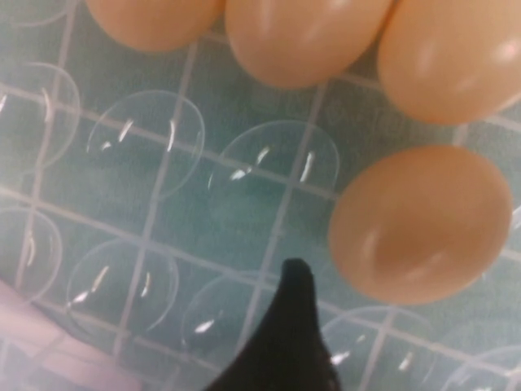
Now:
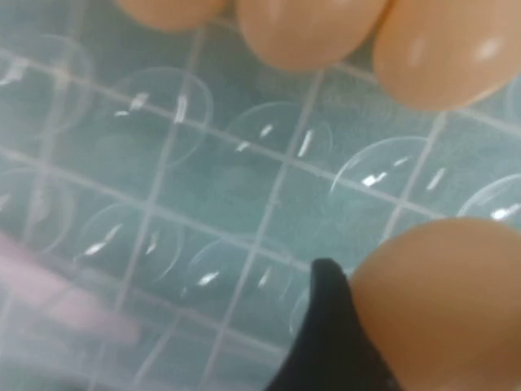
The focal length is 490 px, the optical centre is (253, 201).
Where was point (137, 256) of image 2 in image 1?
[133, 298]
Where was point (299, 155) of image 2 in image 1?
[302, 179]
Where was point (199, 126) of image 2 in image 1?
[194, 151]
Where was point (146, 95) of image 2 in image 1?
[137, 121]
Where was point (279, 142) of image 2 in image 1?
[281, 164]
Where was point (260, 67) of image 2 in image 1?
[257, 83]
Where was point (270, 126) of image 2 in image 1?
[270, 147]
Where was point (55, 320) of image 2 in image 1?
[49, 371]
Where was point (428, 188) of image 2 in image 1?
hidden
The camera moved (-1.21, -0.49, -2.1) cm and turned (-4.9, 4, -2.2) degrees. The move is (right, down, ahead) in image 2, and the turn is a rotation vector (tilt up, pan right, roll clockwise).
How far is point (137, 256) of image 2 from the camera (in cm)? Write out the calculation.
Match in image 1: (133, 298)
Lens distortion: small
Without the rotation = (133, 298) rotated by (4.9, -4, 2.2) degrees = (95, 251)
Shift in x = 95 - 137 = -42 px
Pixels from centre = 95 - 253 = -158 px
Depth = (focal length · move right - pixels from centre · move ahead) / shift = (490 · (-1.21) - (-158) · (-2.1)) / (-42) = (-592.9 - 331.8) / (-42) = -924.7 / (-42) = 22.0 cm
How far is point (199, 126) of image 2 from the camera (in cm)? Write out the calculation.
Match in image 1: (194, 151)
Lens distortion: small
Without the rotation = (194, 151) rotated by (4.9, -4, 2.2) degrees = (161, 104)
Shift in x = 161 - 199 = -38 px
Pixels from centre = 161 - 253 = -92 px
Depth = (focal length · move right - pixels from centre · move ahead) / shift = (490 · (-1.21) - (-92) · (-2.1)) / (-38) = (-592.9 - 193.2) / (-38) = -786.1 / (-38) = 20.7 cm
